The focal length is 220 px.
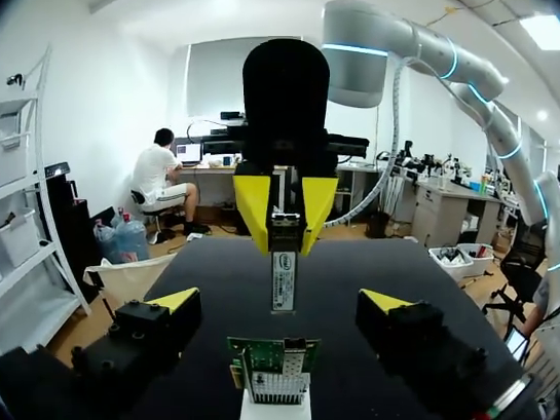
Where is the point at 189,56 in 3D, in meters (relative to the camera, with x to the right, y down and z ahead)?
(-1.338, -2.291, 2.419)

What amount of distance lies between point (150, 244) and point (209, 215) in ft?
3.14

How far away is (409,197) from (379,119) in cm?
127.9

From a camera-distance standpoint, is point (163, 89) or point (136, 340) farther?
point (163, 89)

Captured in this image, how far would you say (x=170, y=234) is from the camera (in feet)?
7.41

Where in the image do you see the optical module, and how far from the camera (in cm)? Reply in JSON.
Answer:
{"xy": [284, 276], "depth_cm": 13.1}

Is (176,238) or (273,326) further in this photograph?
(176,238)

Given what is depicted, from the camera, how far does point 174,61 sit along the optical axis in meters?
2.43

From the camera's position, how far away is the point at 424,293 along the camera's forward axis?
1.172 feet

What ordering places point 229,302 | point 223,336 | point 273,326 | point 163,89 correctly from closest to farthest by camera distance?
point 223,336 → point 273,326 → point 229,302 → point 163,89

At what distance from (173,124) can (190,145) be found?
53.8cm

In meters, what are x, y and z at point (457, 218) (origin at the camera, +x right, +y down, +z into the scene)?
(1.617, 0.067, 1.474)

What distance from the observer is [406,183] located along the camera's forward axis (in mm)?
2079

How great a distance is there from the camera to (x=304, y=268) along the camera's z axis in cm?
47.0

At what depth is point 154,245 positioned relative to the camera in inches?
80.68

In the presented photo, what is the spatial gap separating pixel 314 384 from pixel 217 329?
17.3cm

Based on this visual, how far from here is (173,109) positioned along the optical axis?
8.796 feet

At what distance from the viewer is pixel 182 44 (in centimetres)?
227.8
